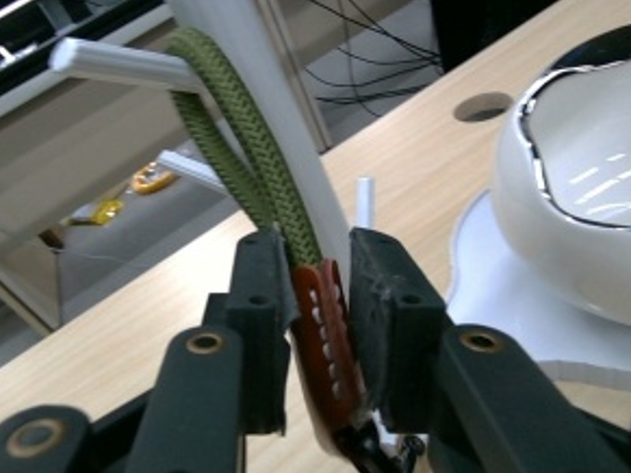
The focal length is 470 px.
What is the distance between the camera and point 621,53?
0.194 meters

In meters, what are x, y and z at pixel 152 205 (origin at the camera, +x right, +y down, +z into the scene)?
(-0.708, -0.137, 1.996)

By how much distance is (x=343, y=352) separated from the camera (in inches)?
3.75

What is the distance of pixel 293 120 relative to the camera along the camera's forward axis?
13.9 centimetres

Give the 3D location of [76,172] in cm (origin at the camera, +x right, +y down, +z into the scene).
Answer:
(-72.7, -19.5, 137.6)

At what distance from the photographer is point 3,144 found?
1.235 meters

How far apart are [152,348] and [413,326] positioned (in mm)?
309

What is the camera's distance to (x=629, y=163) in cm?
24.5

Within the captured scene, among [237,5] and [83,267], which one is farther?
[83,267]

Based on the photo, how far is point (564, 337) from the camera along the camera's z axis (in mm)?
229

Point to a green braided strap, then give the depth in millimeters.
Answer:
(259, 142), 95 millimeters

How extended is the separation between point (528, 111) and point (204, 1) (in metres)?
0.151

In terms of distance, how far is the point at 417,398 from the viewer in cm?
8.1

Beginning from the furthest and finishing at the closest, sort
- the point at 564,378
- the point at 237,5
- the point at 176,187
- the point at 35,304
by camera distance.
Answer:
the point at 176,187, the point at 35,304, the point at 564,378, the point at 237,5

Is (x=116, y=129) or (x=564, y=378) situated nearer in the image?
(x=564, y=378)

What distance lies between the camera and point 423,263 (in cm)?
31.3

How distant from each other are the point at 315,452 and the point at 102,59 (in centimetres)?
21.3

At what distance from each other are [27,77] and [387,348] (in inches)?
50.94
